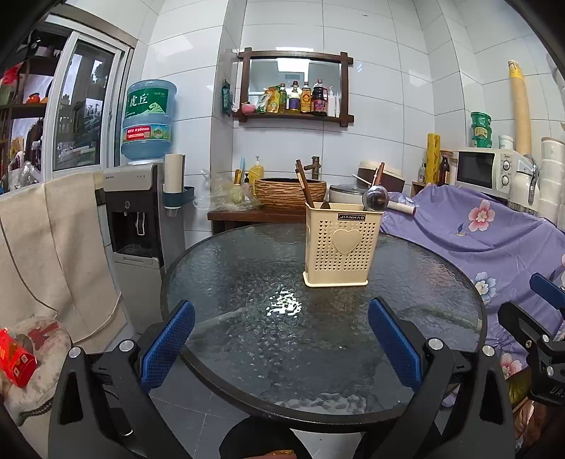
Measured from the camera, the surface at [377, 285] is 17 inches away.
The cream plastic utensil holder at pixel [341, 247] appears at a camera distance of 15 inches.
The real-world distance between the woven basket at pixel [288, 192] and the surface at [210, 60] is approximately 33 inches.
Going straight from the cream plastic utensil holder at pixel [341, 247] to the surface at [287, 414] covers 12 inches.
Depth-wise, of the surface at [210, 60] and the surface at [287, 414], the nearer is the surface at [287, 414].
